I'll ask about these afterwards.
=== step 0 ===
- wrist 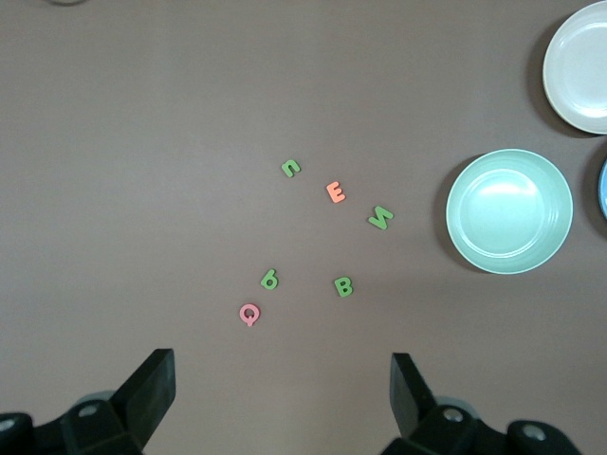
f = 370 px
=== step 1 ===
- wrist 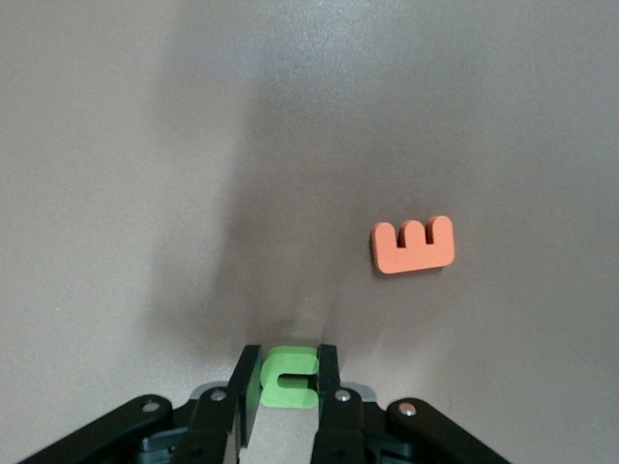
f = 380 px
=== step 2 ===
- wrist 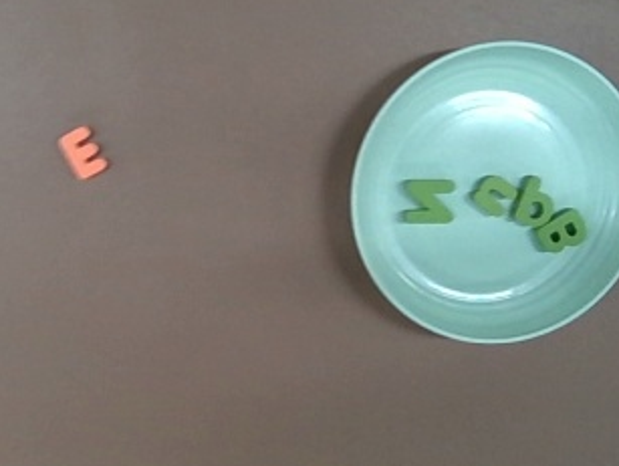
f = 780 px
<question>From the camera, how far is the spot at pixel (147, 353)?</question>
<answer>53.4 centimeters.</answer>
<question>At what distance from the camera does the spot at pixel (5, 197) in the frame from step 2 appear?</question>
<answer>49.9 centimeters.</answer>
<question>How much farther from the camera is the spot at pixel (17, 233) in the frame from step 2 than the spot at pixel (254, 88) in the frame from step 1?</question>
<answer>35.4 centimeters.</answer>
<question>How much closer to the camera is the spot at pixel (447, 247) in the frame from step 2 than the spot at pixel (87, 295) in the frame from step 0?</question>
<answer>8.6 centimeters.</answer>
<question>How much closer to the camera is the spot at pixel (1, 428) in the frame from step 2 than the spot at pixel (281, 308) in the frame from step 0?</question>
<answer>10.4 centimeters.</answer>
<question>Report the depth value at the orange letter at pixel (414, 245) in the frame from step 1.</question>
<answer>15.1 centimeters.</answer>
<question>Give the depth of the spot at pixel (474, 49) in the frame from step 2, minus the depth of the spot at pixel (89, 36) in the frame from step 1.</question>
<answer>36.2 centimeters.</answer>
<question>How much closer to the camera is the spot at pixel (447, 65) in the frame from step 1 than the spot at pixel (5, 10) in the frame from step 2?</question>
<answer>32.6 centimeters.</answer>
